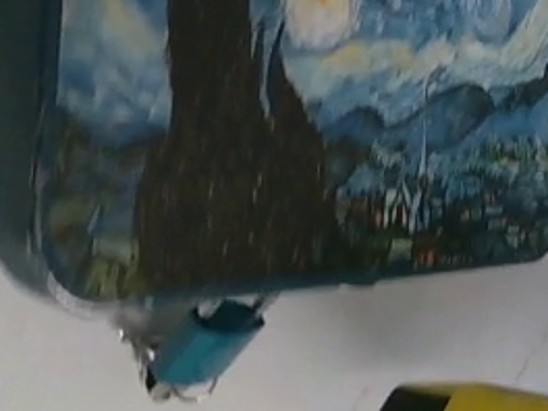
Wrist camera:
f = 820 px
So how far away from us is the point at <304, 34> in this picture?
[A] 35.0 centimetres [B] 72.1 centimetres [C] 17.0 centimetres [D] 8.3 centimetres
C
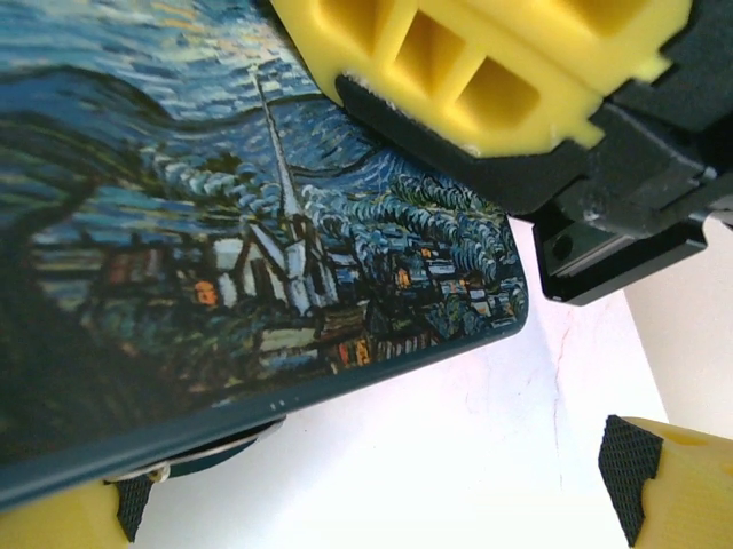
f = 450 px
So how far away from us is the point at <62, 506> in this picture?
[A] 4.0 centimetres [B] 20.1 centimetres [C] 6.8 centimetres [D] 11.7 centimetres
C
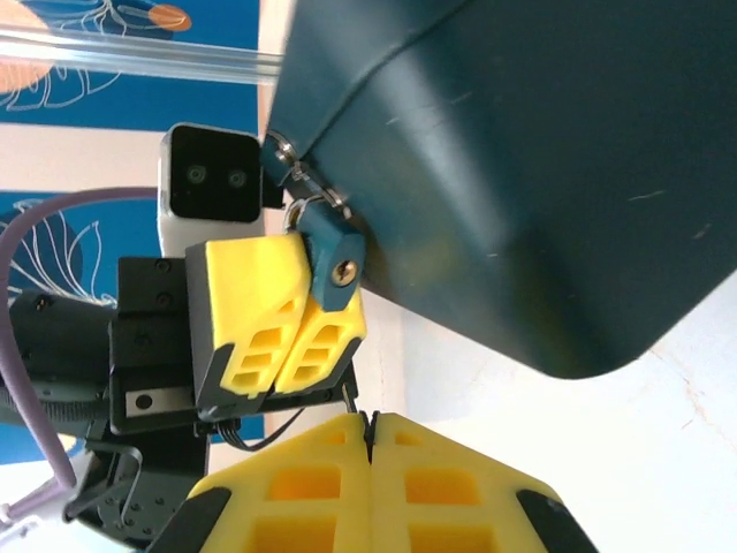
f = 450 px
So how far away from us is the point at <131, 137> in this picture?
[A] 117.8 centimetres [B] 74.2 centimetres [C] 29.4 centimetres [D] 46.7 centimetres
B
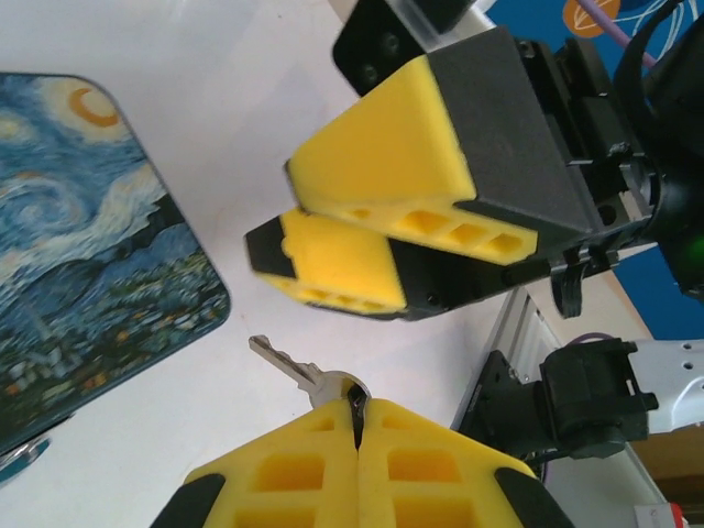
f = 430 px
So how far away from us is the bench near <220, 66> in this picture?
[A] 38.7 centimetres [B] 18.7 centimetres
A
